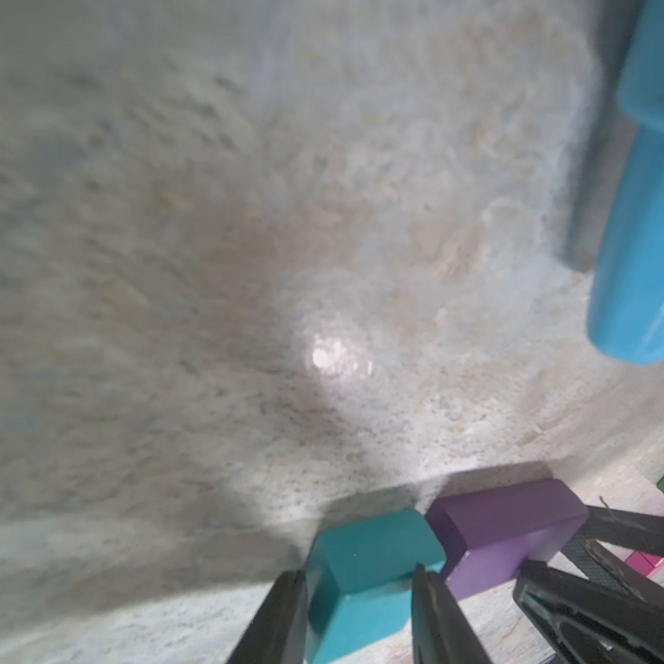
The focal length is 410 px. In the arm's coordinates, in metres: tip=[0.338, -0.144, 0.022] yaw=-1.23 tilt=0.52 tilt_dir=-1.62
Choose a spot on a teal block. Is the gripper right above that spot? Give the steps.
Teal block: pixel (364, 558)
Going straight down, the gripper lands at: (362, 585)
Gap right in the image ≈ 0.001 m
Gap up in the image ≈ 0.008 m
Image right, in the arm's axes = (cos(yaw), sin(yaw)) = (cos(-1.23), sin(-1.23)) = (0.334, -0.942)
Image up, in the arm's axes = (-sin(yaw), cos(yaw)) = (0.942, 0.334)
Move = gap right × image right + gap up × image up = 0.001 × (0.334, -0.942) + 0.008 × (0.942, 0.334) = (0.008, 0.002) m
New position = tip + move = (0.338, -0.144) + (0.008, 0.002) = (0.346, -0.142) m
Distance to move = √(0.008² + 0.002²) = 0.008 m
Lined up (within 0.02 m)? 0.008 < 0.02, so yes
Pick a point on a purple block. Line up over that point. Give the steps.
Purple block: pixel (499, 527)
Going straight down, the gripper lands at: (362, 585)
Gap right in the image ≈ 0.041 m
Gap up in the image ≈ -0.007 m, ignoring height (the point only appears above the landing spot because of the viewpoint)
Image right, in the arm's axes = (cos(yaw), sin(yaw)) = (cos(-1.23), sin(-1.23)) = (0.334, -0.942)
Image up, in the arm's axes = (-sin(yaw), cos(yaw)) = (0.942, 0.334)
Move = gap right × image right + gap up × image up = 0.041 × (0.334, -0.942) + (-0.007) × (0.942, 0.334) = (0.007, -0.041) m
New position = tip + move = (0.338, -0.144) + (0.007, -0.041) = (0.345, -0.185) m
Distance to move = √(0.007² + (-0.041)²) = 0.042 m
Lined up before the move (within 0.02 m)? 0.042 ≥ 0.02, so no
